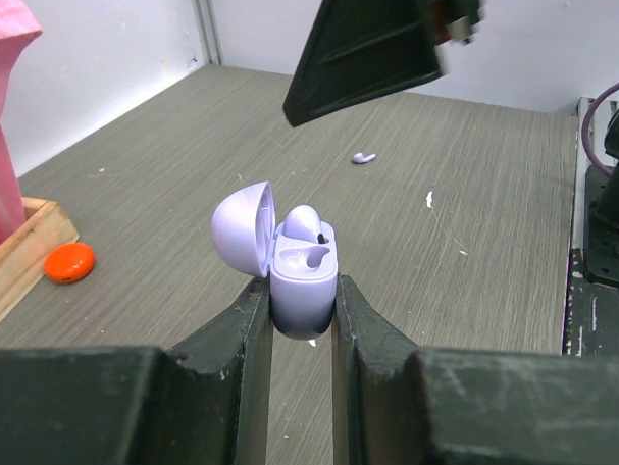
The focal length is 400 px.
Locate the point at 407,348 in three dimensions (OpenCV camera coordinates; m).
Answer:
(0.020, 0.023, 0.080)

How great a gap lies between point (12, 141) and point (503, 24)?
75.7cm

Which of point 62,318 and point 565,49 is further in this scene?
point 565,49

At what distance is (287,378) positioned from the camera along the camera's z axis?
1.057 ft

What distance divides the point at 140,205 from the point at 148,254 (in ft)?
0.31

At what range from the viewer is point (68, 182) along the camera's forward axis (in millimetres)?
553

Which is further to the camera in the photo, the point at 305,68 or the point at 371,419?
the point at 305,68

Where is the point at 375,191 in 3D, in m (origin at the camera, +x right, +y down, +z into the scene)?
(0.082, -0.051, 0.497)

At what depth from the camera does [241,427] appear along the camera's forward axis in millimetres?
74

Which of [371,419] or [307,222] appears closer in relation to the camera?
[371,419]

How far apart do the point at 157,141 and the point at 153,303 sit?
330mm

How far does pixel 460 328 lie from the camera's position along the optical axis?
34.7 cm

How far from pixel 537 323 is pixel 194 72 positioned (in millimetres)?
768

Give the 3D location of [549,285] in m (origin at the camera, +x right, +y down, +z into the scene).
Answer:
(0.226, 0.050, 0.376)

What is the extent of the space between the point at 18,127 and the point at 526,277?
69.9cm

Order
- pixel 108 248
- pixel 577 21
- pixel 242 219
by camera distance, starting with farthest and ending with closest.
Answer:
pixel 577 21 → pixel 108 248 → pixel 242 219

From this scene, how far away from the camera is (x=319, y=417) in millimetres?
298

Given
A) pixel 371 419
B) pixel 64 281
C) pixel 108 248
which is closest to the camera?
pixel 371 419

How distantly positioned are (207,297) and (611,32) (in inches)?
25.92

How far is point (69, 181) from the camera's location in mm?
555

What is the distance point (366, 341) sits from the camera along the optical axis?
0.276 ft

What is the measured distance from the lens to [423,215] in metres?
0.46

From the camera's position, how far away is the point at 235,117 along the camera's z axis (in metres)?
0.67
